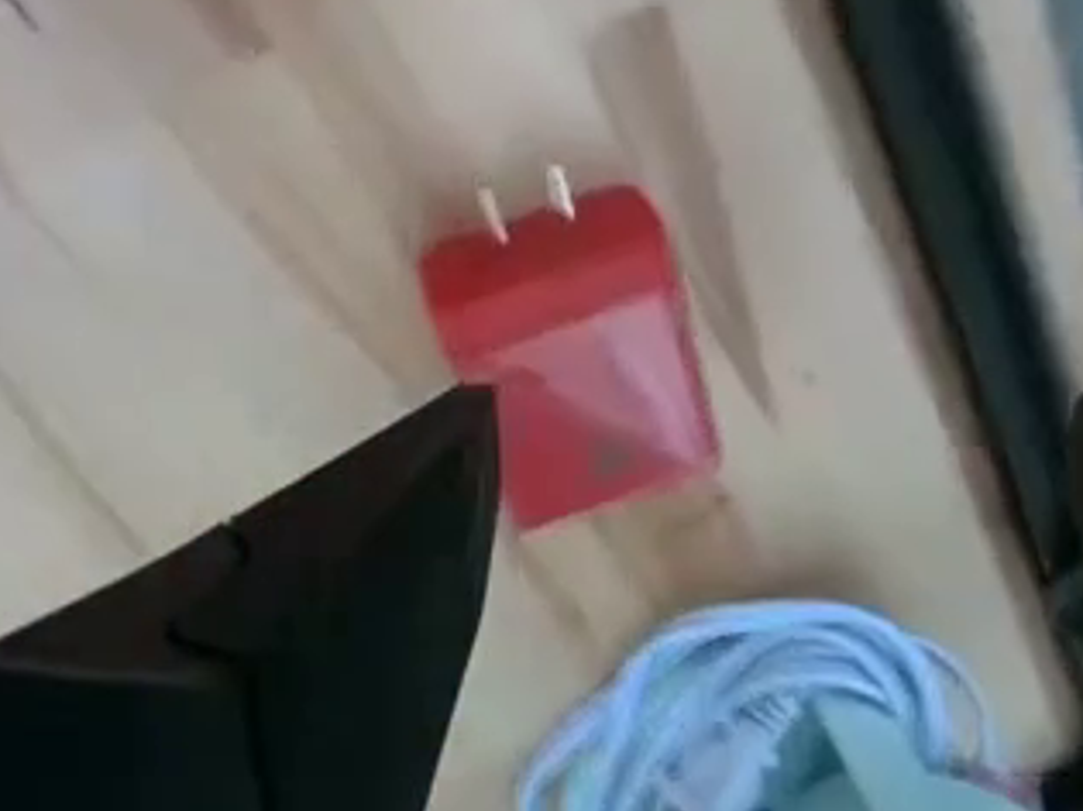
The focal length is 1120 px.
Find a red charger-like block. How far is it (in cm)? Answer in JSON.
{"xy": [558, 297], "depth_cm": 20.2}
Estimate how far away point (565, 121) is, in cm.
21.6
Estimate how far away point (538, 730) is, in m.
0.29
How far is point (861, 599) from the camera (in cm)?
30.4
